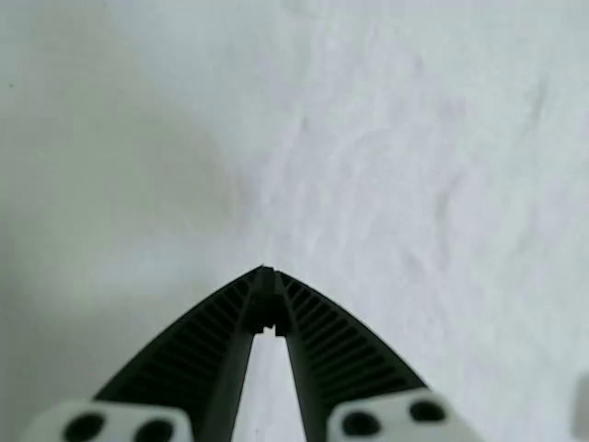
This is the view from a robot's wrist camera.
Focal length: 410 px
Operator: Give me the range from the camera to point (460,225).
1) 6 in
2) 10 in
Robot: 1
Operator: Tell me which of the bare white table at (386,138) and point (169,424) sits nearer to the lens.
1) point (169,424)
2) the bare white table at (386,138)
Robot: 1
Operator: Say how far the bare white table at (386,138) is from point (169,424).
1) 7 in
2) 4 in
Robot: 2
